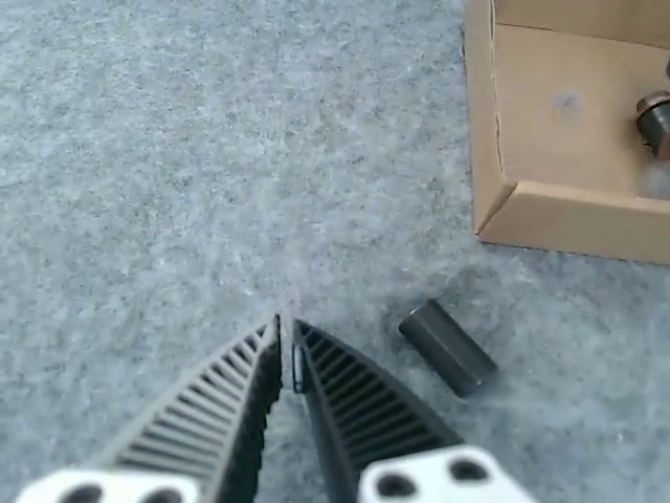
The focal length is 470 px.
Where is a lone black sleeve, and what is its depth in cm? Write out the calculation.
Location: (449, 347)
Edges: (413, 310), (482, 386)
Size in pixels = √((482 - 413)² + (386 - 310)²) = 103 px
Physical size ≈ 3.4 cm
Distance from the camera = focal length × physical size / size in pixels = 470 × 3.4 / 103 = 15.5 cm
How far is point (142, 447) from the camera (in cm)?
8.1
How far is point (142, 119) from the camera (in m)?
0.205
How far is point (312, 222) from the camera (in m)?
0.190
